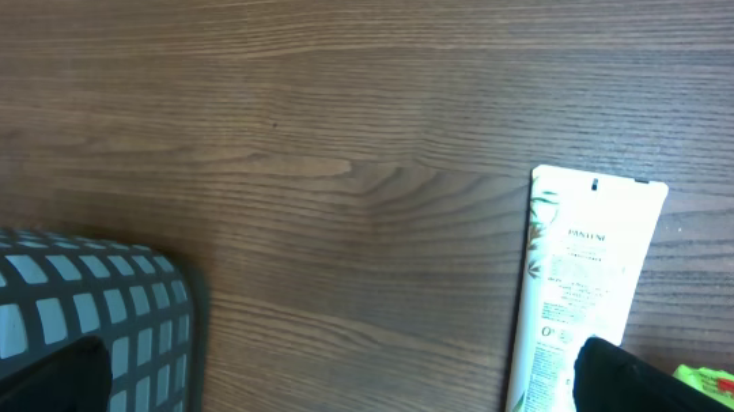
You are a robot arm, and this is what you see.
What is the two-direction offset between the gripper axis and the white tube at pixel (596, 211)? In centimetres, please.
right 16.6 centimetres, down 5.3 centimetres
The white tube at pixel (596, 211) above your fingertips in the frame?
yes
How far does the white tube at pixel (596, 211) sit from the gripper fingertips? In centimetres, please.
about 25.0 centimetres
